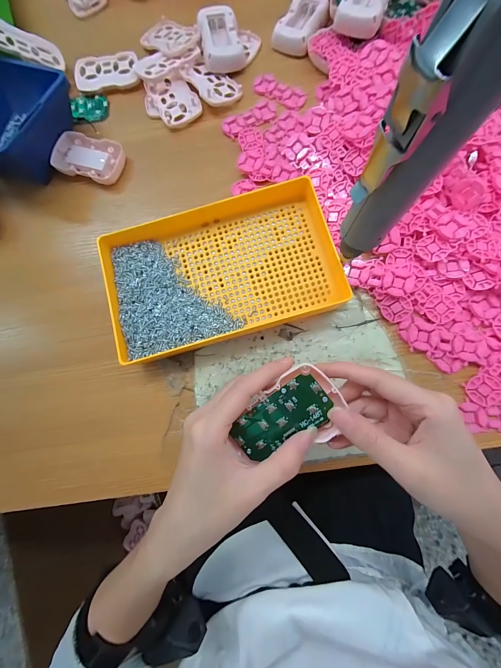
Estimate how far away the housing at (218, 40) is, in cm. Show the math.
Edges: (212, 6), (228, 73)
Physical span ≈ 9.2 cm
Span in the image = sqrt((228 - 212)^2 + (73 - 6)^2) = 69 px
Focal length ≈ 270 px
Depth = focal length * physical span / span in the image = 270 * 9.2 / 69 = 36.0 cm
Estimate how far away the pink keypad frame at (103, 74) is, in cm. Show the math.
Edges: (74, 70), (137, 61)
Physical span ≈ 8.8 cm
Span in the image = sqrt((137 - 74)^2 + (70 - 61)^2) = 64 px
Depth = focal length * physical span / span in the image = 270 * 8.8 / 64 = 37.1 cm
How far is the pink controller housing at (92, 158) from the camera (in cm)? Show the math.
Edges: (53, 148), (124, 167)
Physical span ≈ 9.5 cm
Span in the image = sqrt((124 - 53)^2 + (167 - 148)^2) = 73 px
Depth = focal length * physical span / span in the image = 270 * 9.5 / 73 = 35.1 cm
